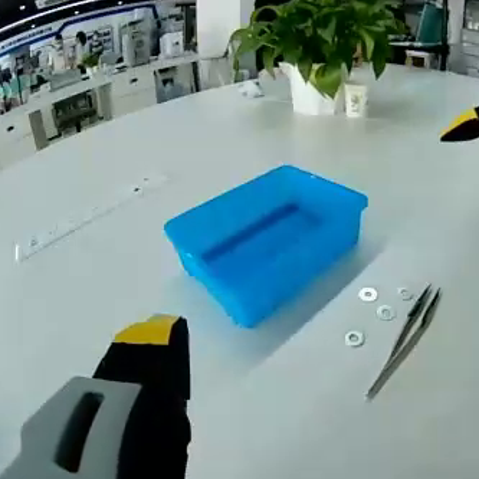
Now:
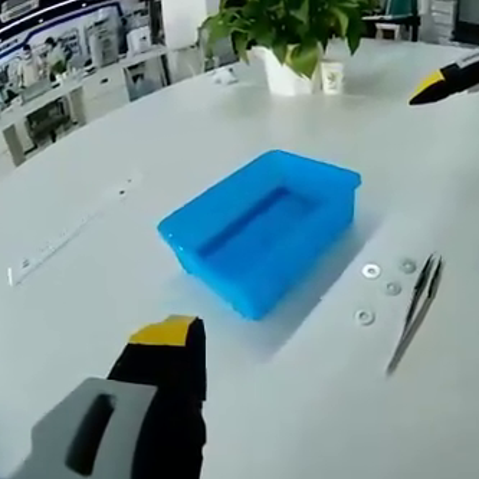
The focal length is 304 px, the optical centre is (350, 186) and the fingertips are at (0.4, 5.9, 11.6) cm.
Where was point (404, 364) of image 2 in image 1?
[388, 388]
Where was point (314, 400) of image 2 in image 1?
[294, 412]
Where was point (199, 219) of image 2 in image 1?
[206, 224]
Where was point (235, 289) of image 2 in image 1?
[232, 296]
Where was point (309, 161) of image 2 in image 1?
[320, 179]
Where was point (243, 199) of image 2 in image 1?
[252, 209]
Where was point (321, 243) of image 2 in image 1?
[323, 261]
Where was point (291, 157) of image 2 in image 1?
[301, 173]
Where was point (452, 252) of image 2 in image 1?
[452, 284]
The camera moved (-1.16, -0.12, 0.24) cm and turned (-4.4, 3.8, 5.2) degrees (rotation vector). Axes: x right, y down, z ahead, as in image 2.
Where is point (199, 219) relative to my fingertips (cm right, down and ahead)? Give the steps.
Same point in image 1: (206, 224)
Lens distortion: too large to triangulate
Estimated depth ~ 27.0 cm
Right of the camera ~ -14.8 cm
Down from the camera ~ 3.2 cm
From the fingertips = (right, down, depth) - fingertips = (-14.8, 3.2, 27.0) - (0.4, 5.9, 11.6) = (-15.2, -2.7, 15.4) cm
Between the fingers? no
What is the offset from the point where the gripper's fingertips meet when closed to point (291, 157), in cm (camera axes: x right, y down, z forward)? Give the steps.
Same point in image 1: (301, 173)
Lens distortion: too large to triangulate
Estimated depth ~ 33.3 cm
Right of the camera = (x - centre x) * depth / focal length = (291 - 350) * 33.3 / 304 = -6.5 cm
Down from the camera = (y - centre y) * depth / focal length = (157 - 186) * 33.3 / 304 = -3.2 cm
From the fingertips = (right, down, depth) - fingertips = (-6.5, -3.2, 33.3) - (0.4, 5.9, 11.6) = (-6.9, -9.1, 21.7) cm
Between the fingers? no
